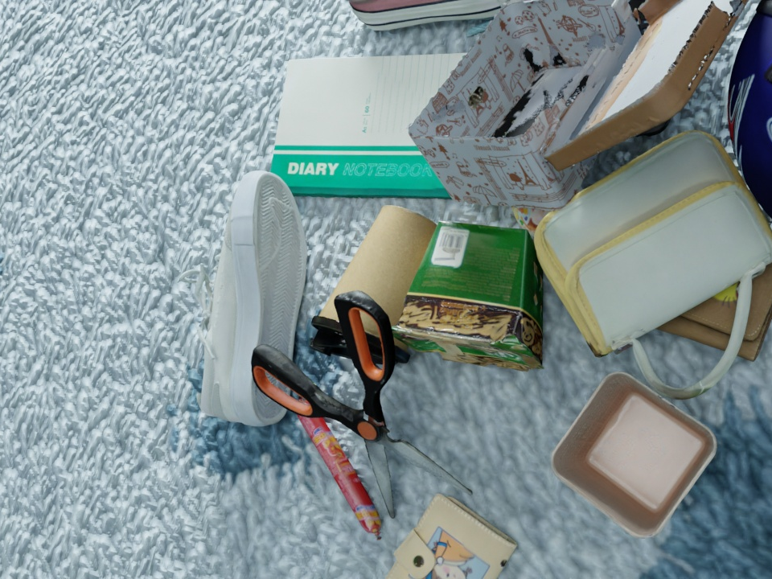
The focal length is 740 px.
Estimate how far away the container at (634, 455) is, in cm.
55.9
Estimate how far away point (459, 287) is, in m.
0.570
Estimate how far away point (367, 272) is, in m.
0.621
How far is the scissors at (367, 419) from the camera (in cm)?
62.0
